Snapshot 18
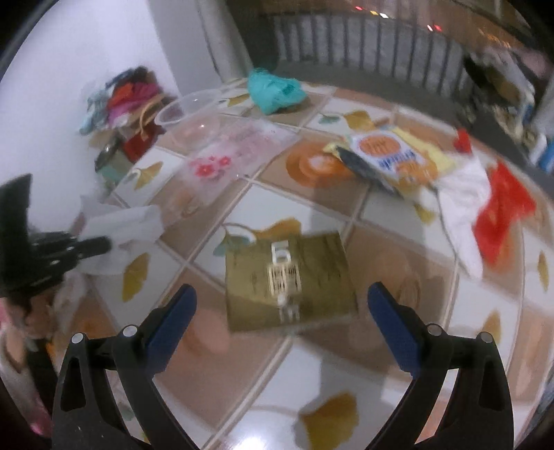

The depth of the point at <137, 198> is 9.8 inches.
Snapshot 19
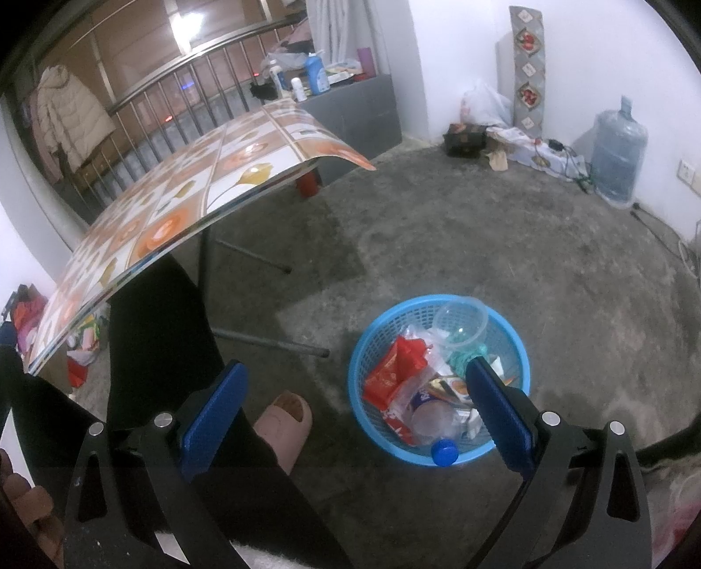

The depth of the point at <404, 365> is 14.7 inches.
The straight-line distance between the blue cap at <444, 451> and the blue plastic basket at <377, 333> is 8.2 inches.
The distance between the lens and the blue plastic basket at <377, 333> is 16.0 inches.
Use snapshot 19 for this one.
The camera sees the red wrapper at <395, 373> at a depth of 14.9 inches.
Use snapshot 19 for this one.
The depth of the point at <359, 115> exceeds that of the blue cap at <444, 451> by 32.1 inches.
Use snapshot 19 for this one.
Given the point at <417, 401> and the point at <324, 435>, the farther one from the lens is the point at <324, 435>.
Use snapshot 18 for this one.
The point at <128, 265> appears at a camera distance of 7.6 inches.
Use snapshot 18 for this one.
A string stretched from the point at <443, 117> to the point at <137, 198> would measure 68.0 inches.
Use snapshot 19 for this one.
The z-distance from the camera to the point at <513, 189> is 33.7 inches.
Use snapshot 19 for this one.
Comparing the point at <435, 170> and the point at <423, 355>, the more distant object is the point at <435, 170>.
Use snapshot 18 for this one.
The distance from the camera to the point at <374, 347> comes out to 5.1 inches.
